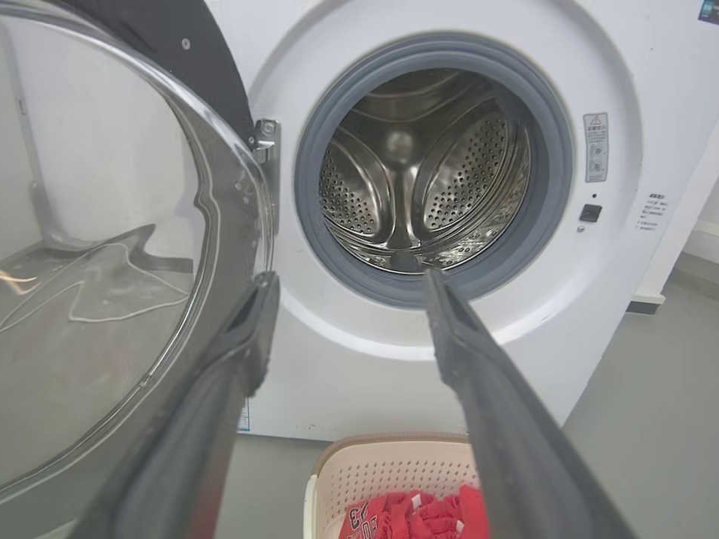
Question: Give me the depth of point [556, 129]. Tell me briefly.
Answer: 41.8 centimetres from the camera.

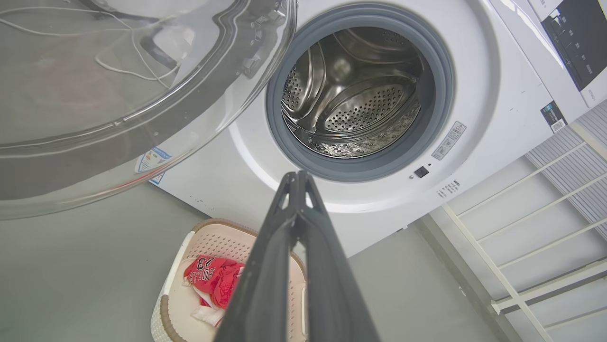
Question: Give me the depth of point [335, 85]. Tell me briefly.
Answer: 79.7 centimetres from the camera.

